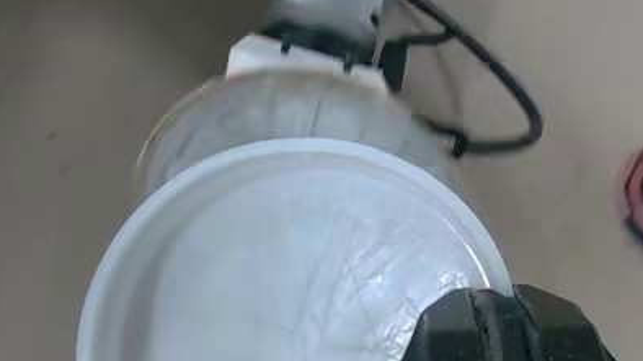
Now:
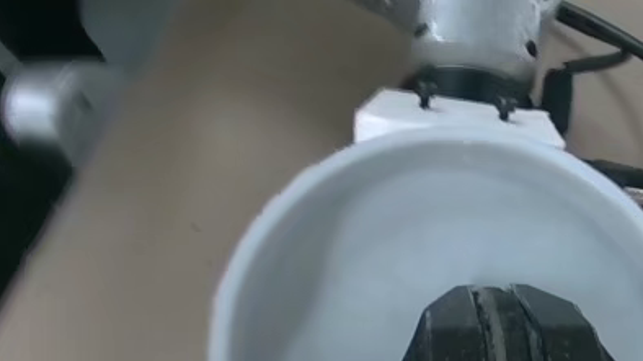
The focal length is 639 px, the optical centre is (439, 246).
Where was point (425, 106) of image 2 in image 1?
[285, 53]
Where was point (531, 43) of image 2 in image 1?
[374, 15]
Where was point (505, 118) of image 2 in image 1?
[348, 69]
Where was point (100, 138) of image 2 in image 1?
out of view
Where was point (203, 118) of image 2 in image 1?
[53, 31]
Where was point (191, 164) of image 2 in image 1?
[39, 74]
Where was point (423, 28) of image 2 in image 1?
out of view
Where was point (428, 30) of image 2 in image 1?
out of view
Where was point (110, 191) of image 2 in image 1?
out of view
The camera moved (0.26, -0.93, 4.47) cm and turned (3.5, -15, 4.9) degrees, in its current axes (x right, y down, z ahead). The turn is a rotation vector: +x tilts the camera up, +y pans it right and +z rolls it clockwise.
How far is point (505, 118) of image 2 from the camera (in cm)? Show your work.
In image 1: (348, 69)
Lens distortion: small
Without the rotation = (348, 69) rotated by (-3.5, 15, -4.9) degrees = (503, 112)
Parallax in y = 112 - 118 = -6 px, too small to triangulate
Estimated depth ≈ 17.2 cm
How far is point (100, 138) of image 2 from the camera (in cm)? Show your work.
In image 1: out of view, so can't triangulate
Estimated depth ≈ 25.4 cm
